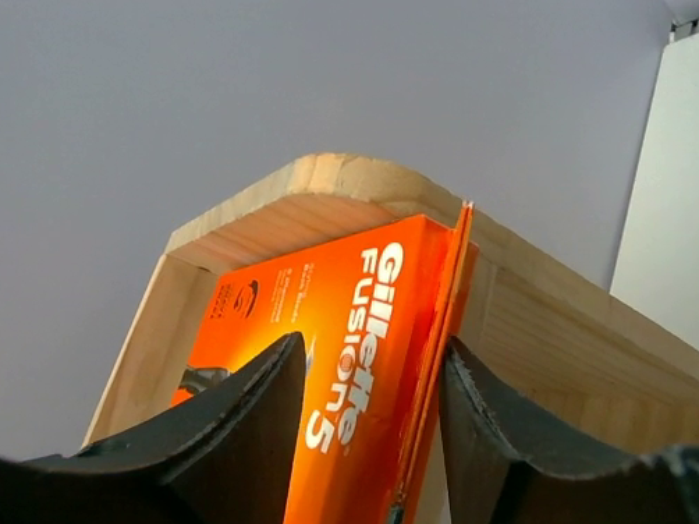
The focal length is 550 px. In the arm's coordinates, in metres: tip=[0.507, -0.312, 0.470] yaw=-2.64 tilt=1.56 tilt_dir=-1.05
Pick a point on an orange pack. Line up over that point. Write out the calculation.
Orange pack: at (358, 293)
Where the gripper would land: (381, 348)
Offset right in the image ~ -0.011 m
Offset up in the image ~ 0.024 m
Image right, in the arm's axes = (cos(yaw), sin(yaw)) = (cos(-2.64), sin(-2.64)) = (-0.877, -0.481)
Image up, in the arm's axes = (-sin(yaw), cos(yaw)) = (0.481, -0.877)
Move = offset right * image right + offset up * image up = -0.011 * (-0.877, -0.481) + 0.024 * (0.481, -0.877) = (0.021, -0.016) m
New position = tip + move = (0.507, -0.312) + (0.021, -0.016) = (0.528, -0.328) m
Length of the move = sqrt(0.021**2 + (-0.016)**2) = 0.026 m
Already lined up (within 0.02 m)? 0.026 >= 0.02, so no
